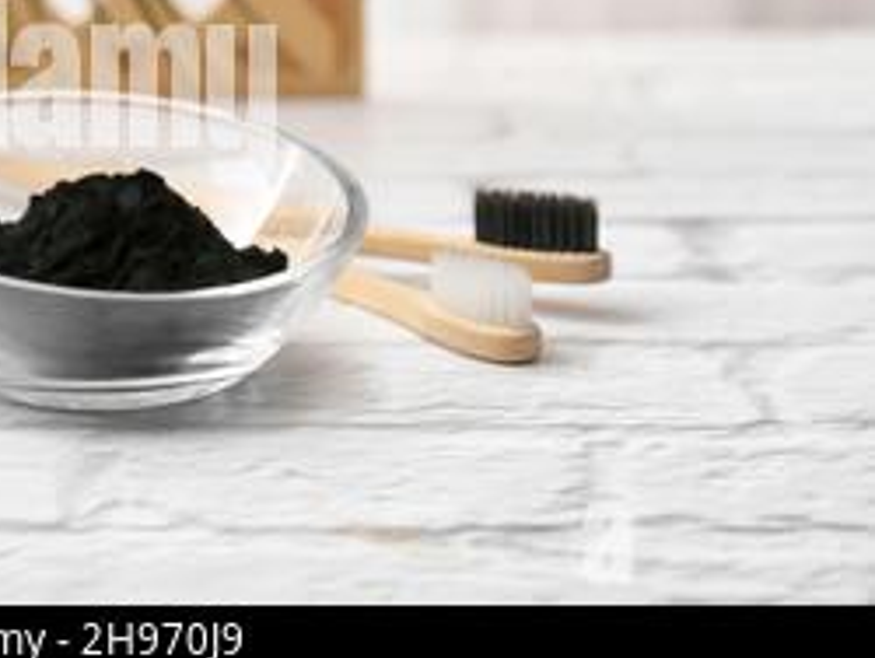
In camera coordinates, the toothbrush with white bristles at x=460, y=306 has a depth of 753 mm.
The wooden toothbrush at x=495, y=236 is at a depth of 791 mm.
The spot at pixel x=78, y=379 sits 700 mm from the camera.
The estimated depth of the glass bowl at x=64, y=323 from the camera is 686 mm.
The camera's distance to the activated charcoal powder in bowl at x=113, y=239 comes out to 704 mm.
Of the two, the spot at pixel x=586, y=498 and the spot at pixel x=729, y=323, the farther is the spot at pixel x=729, y=323.
